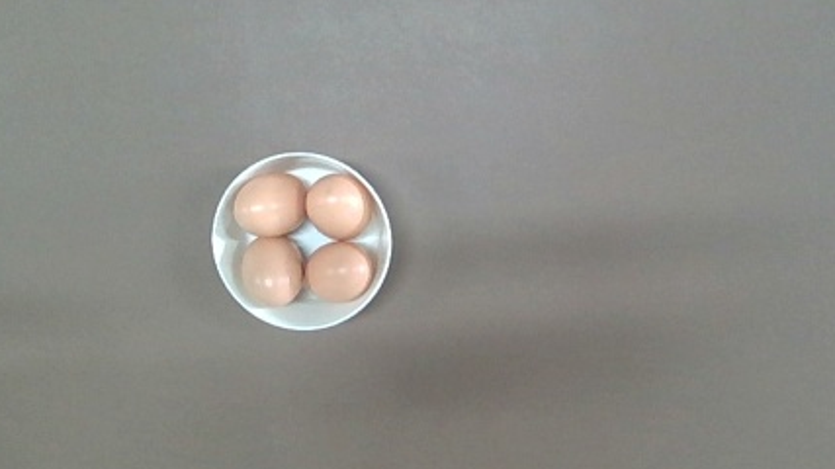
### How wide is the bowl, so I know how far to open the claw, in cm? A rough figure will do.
About 12 cm across.

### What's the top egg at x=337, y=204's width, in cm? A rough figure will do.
My estimate is 4 cm.

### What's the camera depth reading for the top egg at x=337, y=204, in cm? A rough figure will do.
The depth is 49 cm.

